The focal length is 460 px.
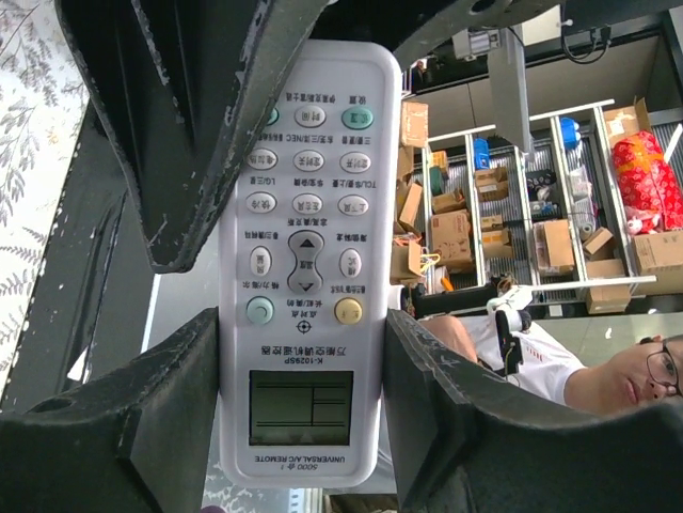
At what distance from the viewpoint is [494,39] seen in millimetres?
919

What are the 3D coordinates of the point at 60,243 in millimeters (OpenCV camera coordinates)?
(-238, -11, 373)

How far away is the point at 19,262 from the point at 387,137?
13.38 inches

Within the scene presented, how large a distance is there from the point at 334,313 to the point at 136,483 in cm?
7.1

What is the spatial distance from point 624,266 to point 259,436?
13.037 feet

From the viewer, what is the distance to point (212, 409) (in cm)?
12.3

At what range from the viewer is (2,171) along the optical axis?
0.334 m

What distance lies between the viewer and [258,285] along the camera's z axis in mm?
126

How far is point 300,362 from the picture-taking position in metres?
0.131

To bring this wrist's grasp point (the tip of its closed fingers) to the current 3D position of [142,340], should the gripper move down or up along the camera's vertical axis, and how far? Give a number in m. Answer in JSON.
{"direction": "down", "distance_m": 0.063}

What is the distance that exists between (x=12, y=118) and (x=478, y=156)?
410.0 centimetres

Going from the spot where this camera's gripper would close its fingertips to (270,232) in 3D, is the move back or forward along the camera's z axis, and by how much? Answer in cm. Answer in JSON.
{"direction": "back", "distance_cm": 2.5}

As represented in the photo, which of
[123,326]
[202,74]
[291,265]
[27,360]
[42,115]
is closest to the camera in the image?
[202,74]

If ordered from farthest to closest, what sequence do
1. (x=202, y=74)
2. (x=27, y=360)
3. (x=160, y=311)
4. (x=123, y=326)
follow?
(x=160, y=311)
(x=123, y=326)
(x=27, y=360)
(x=202, y=74)

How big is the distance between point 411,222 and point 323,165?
149.43 inches

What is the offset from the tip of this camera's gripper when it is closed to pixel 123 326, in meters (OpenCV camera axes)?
(-0.196, 0.046, 0.272)

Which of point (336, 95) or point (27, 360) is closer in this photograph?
point (336, 95)

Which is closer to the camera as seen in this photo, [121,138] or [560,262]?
[121,138]

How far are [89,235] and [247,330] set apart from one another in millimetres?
341

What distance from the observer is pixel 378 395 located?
0.450 ft

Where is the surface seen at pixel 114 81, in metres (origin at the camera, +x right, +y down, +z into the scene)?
(-0.060, -0.046, 0.118)

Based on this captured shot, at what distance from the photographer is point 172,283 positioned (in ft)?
1.609

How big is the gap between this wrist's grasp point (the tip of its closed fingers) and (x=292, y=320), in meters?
0.021

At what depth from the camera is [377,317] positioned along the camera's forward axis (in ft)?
0.435

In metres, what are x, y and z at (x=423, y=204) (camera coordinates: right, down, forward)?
(0.728, -0.465, 4.194)

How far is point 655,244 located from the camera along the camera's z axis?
3431 millimetres
